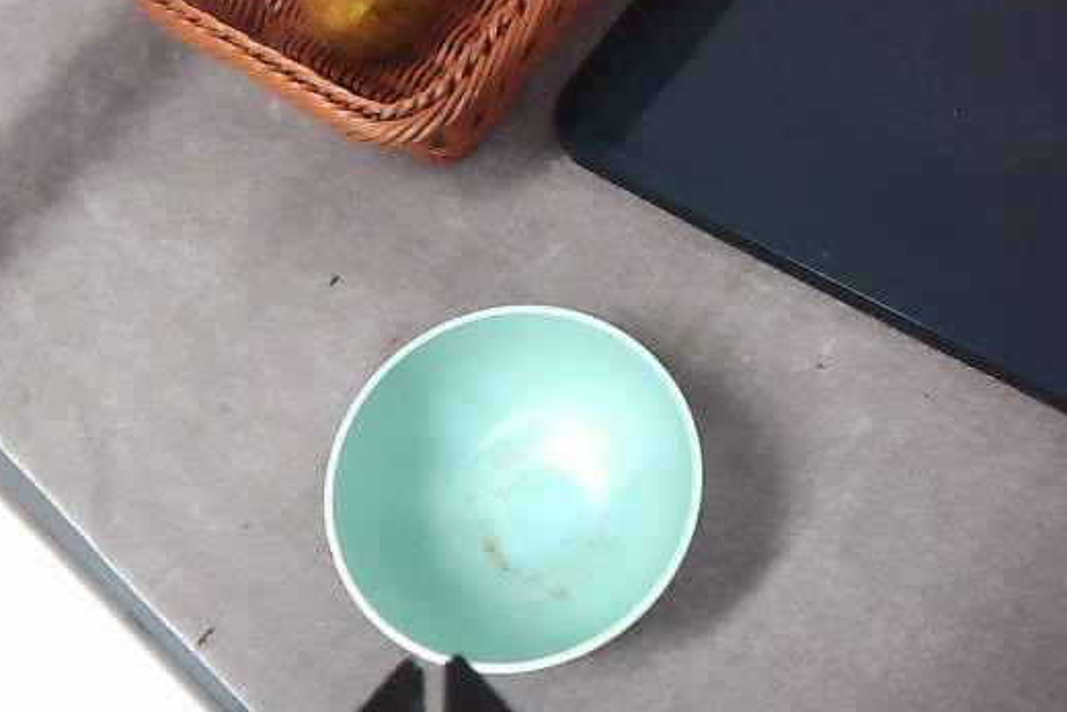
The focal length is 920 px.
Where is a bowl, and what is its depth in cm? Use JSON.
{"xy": [516, 470], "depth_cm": 34.4}
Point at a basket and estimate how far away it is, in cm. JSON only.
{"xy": [427, 101], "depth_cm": 33.4}
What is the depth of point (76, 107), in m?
0.484
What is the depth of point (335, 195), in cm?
41.5
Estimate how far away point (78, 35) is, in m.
0.502
